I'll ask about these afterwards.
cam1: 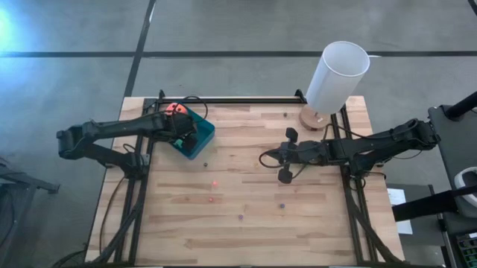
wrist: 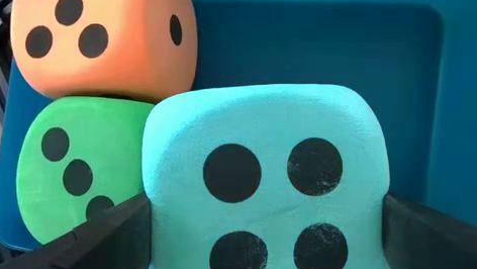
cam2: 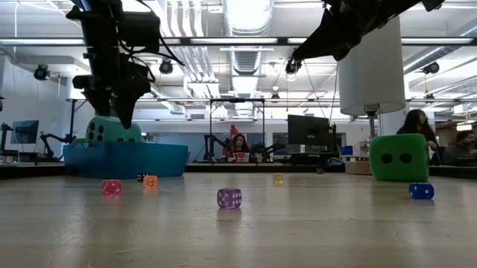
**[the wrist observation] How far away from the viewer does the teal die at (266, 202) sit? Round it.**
It's about 0.10 m away.

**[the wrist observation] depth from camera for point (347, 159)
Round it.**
0.10 m.

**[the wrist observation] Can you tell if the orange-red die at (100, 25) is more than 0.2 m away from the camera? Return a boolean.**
False

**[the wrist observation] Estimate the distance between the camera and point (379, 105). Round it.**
Depth: 0.20 m.

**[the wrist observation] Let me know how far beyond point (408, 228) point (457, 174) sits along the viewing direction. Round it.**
0.08 m behind.

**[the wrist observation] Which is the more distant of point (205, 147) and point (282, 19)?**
My answer is point (282, 19).

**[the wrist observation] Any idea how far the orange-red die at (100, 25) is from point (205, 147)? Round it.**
Just about 0.10 m.

